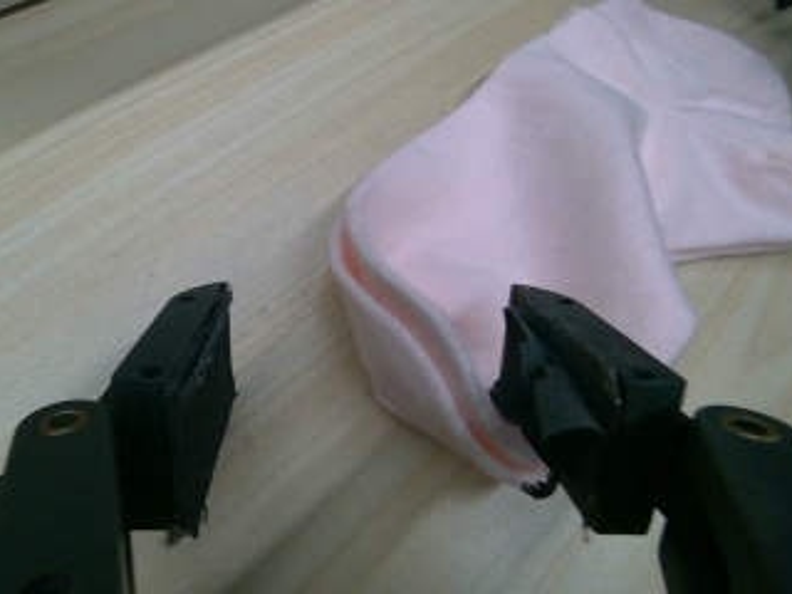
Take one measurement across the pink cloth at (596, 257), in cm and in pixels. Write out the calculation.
True size: about 7.9 cm
Opposite edges: (466, 103), (676, 353)
Apparent size = sqrt((676 - 466)^2 + (353 - 103)^2) = 326 px
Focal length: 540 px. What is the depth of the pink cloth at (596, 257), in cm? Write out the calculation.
Distance = focal length * true size / apparent size = 540 * 7.9 / 326 = 13.1 cm
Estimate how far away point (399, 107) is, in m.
0.16
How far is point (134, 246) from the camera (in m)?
0.13
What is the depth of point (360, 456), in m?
0.11
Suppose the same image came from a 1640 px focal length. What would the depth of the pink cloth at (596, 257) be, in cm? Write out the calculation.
Distance = focal length * true size / apparent size = 1640 * 7.9 / 326 = 39.7 cm
